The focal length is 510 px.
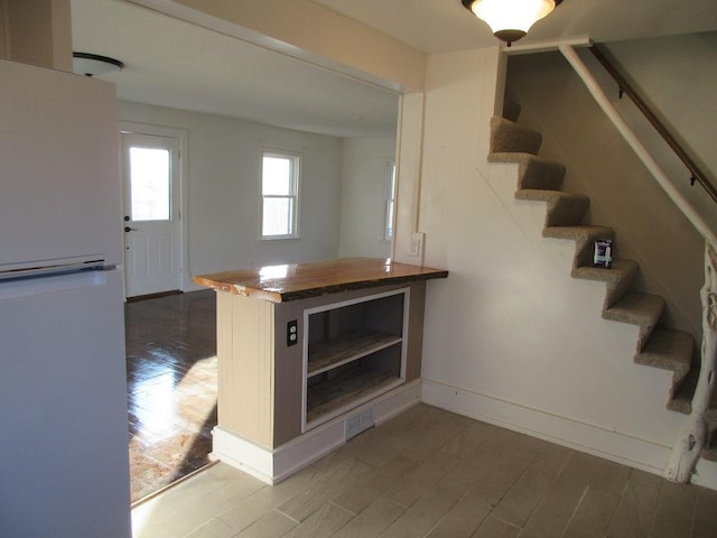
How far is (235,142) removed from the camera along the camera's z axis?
21.9ft

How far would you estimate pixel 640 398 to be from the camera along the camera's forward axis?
257 cm

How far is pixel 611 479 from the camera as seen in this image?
2.47 meters

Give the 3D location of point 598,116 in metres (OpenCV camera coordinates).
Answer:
(1.53, -0.97, 3.22)

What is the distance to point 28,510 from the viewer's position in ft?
4.15

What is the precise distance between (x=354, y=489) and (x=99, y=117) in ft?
5.99

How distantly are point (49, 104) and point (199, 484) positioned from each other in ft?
5.73

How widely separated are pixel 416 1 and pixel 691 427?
2.34 meters

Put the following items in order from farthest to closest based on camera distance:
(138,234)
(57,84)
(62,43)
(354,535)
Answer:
1. (138,234)
2. (354,535)
3. (62,43)
4. (57,84)

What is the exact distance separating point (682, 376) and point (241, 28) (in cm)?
254

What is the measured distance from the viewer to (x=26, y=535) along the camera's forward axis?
127cm

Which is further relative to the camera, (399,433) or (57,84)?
(399,433)

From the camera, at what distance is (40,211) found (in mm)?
1205

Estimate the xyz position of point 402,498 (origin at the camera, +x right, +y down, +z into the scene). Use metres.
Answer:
(0.20, 1.02, 2.24)

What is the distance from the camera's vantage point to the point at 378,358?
3236mm

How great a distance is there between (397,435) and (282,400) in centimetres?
83

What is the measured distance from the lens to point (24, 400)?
4.02ft

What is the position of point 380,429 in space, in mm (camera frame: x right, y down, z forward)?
(124, 915, 2881)

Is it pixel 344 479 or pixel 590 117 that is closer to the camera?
pixel 344 479

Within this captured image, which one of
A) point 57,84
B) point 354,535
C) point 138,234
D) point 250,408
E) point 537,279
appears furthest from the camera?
point 138,234

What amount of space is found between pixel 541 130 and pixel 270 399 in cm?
255

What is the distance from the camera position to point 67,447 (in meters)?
1.33

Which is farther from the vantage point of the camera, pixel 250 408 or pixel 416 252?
pixel 416 252
